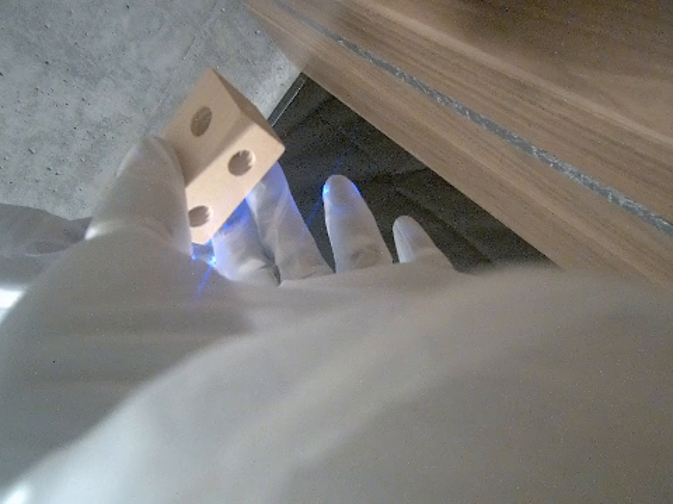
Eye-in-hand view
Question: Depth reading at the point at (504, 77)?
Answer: 21.9 centimeters

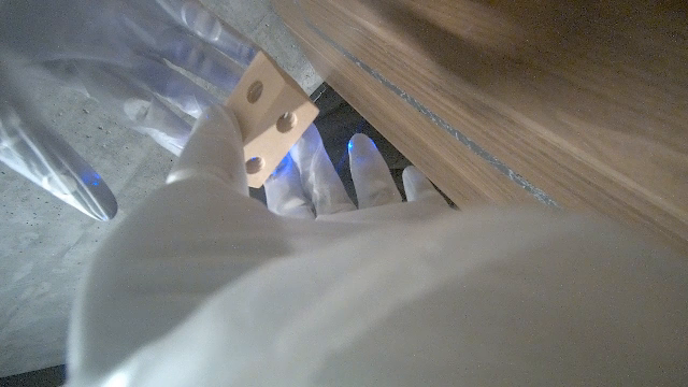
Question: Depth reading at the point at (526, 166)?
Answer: 20.3 centimeters

